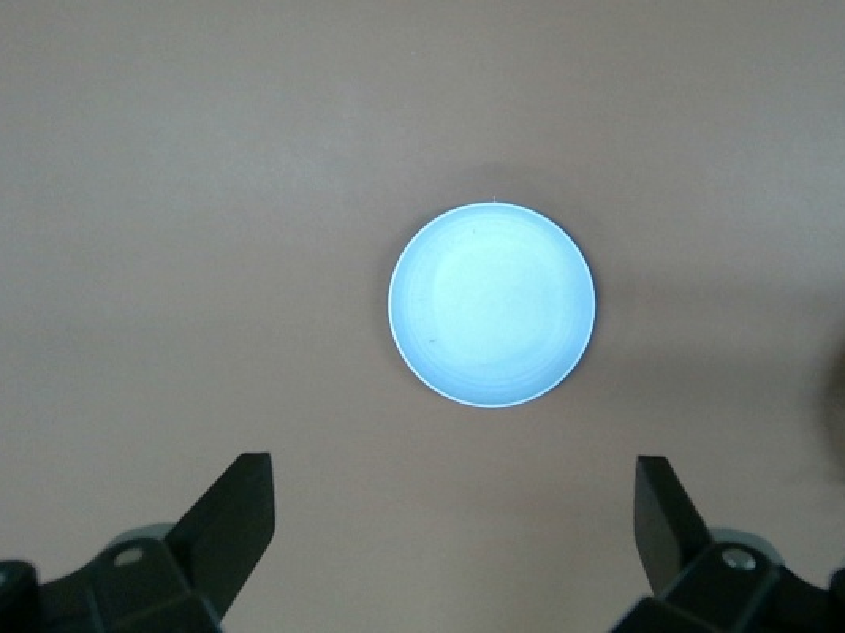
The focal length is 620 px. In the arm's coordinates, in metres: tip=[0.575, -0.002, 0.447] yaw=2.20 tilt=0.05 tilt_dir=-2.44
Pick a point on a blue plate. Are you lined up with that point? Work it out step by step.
Blue plate: pixel (492, 296)
Where the gripper would land: (484, 307)
Offset right in the image ≈ 0.008 m
Offset up in the image ≈ 0.011 m
Image right, in the arm's axes = (cos(yaw), sin(yaw)) = (cos(2.20), sin(2.20)) = (-0.589, 0.808)
Image up, in the arm's axes = (-sin(yaw), cos(yaw)) = (-0.808, -0.589)
Move = offset right * image right + offset up * image up = 0.008 * (-0.589, 0.808) + 0.011 * (-0.808, -0.589) = (-0.014, 0.000) m
New position = tip + move = (0.575, -0.002) + (-0.014, 0.000) = (0.561, -0.002) m
Distance to move = sqrt((-0.014)^2 + 0.000^2) = 0.014 m
Lined up (within 0.02 m)? 0.014 < 0.02, so yes
